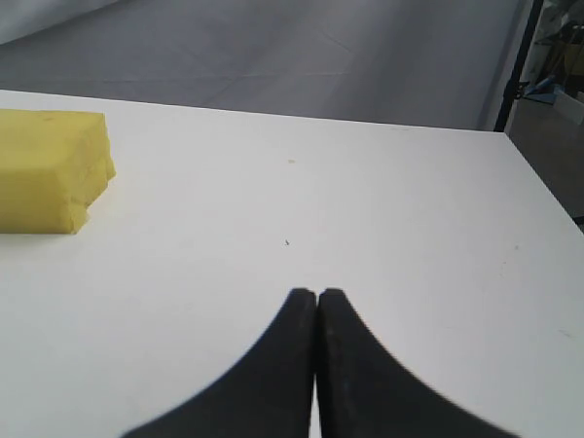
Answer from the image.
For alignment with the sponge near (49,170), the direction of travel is left.
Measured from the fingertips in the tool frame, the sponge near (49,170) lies 0.204 m to the left, 0.027 m down and 0.271 m forward.
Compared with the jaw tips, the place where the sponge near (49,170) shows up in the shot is higher.
